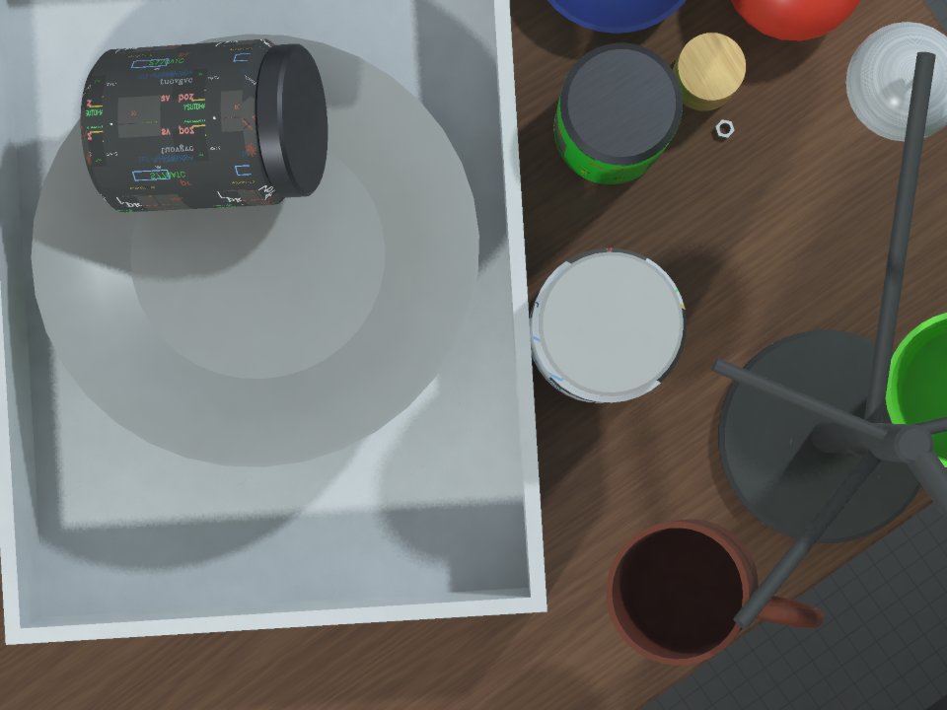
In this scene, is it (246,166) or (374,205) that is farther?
(374,205)

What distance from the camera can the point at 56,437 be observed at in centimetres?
141.2

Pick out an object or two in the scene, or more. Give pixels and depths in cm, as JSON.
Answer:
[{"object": "cylinder", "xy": [709, 71], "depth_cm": 136.8}, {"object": "plate", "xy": [268, 287], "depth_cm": 135.8}]

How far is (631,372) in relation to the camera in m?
1.265

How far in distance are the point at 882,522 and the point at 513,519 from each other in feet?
0.700

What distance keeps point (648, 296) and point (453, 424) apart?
19.2cm

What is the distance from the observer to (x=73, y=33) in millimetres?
1417

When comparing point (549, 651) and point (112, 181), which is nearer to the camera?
point (112, 181)

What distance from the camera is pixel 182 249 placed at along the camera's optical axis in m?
1.361

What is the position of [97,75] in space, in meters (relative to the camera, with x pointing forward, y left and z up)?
(1.290, 0.201, 0.149)

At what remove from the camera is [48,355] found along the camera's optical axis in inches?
55.65

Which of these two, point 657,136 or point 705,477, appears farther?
point 705,477

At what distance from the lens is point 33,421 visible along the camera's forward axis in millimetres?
1413

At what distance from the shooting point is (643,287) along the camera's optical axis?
1.266 metres

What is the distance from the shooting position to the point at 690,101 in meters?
1.395

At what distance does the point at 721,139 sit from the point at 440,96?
167 millimetres

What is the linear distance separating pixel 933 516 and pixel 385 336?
1140 mm

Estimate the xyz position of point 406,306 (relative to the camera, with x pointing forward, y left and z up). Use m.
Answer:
(1.351, 0.037, 0.027)
